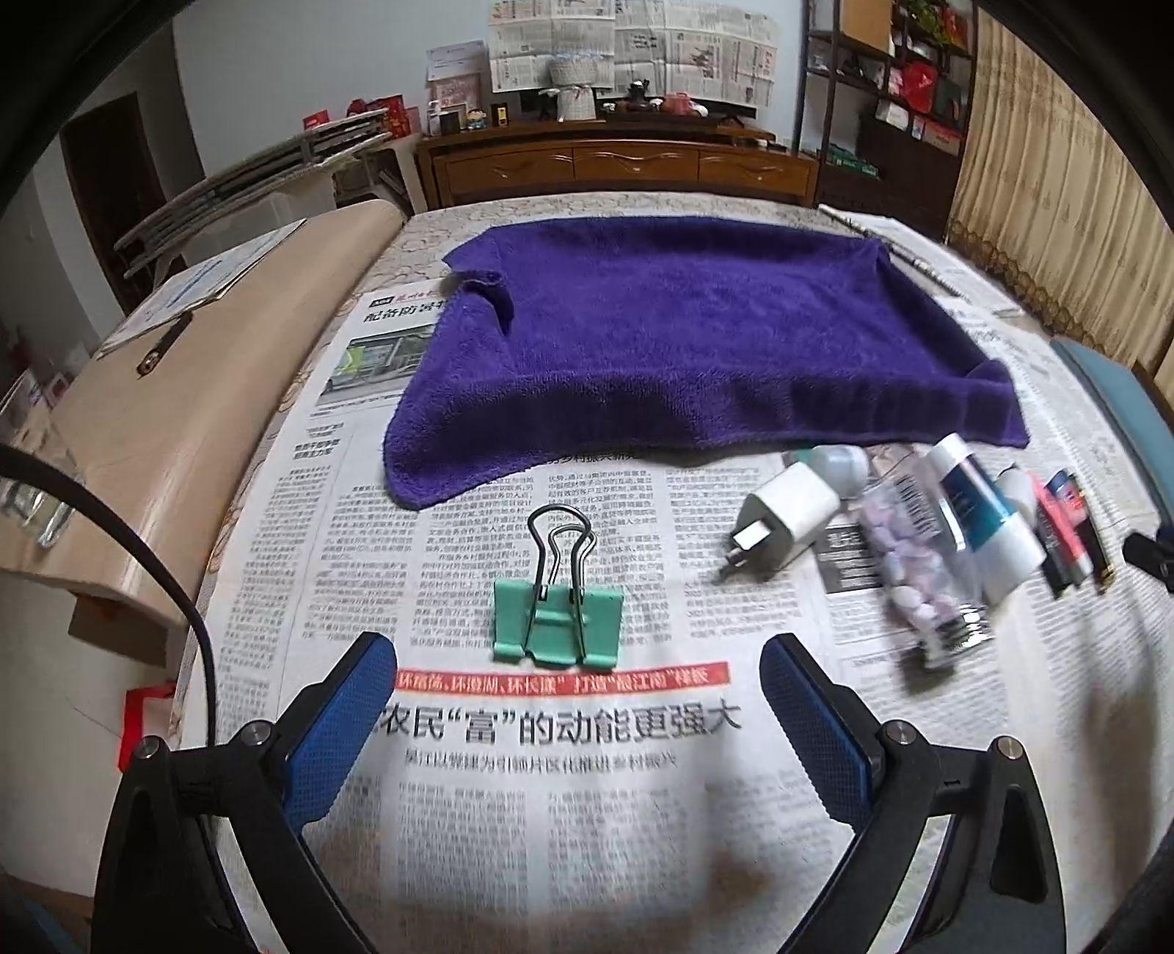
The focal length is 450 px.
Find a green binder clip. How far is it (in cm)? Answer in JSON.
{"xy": [556, 624], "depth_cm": 14.0}
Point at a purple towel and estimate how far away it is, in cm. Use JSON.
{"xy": [580, 336], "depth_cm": 24.4}
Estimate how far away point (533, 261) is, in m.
0.289
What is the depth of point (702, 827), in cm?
11.0
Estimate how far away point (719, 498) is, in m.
0.180
